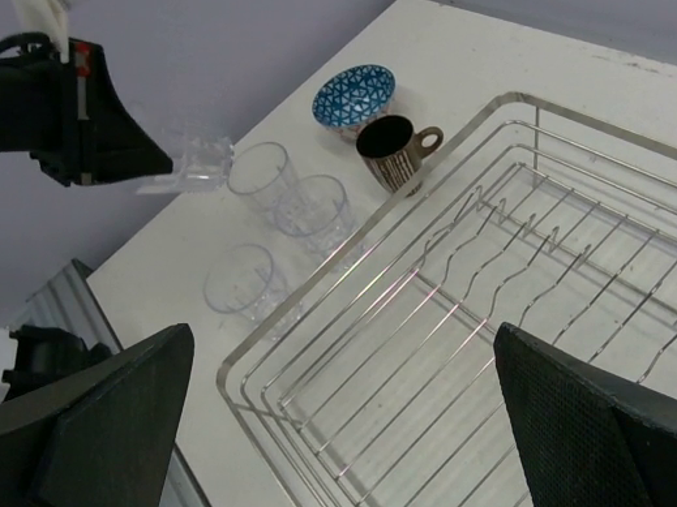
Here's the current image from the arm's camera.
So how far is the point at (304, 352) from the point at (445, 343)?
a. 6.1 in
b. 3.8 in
a
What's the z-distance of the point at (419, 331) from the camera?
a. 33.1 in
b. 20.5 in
b
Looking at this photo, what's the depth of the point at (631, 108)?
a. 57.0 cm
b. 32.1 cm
a
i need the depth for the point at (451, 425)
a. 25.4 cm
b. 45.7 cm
b
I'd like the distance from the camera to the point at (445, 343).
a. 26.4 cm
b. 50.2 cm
b
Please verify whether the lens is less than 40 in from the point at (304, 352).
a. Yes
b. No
a
